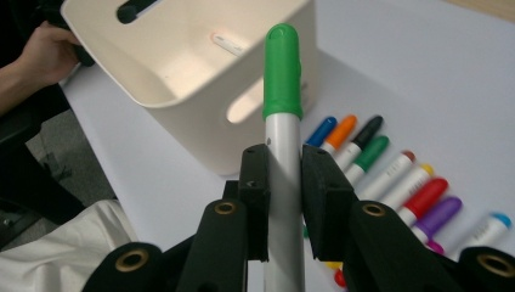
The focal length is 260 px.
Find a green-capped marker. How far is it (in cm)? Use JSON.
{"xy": [281, 45], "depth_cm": 13.1}
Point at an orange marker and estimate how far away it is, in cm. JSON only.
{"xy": [341, 130], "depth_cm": 29.1}
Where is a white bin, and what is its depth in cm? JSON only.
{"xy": [181, 57], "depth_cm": 42.1}
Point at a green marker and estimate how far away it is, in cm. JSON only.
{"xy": [374, 149], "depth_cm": 27.2}
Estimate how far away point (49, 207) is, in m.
0.524
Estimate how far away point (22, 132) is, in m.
0.398
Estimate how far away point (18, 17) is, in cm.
40.2
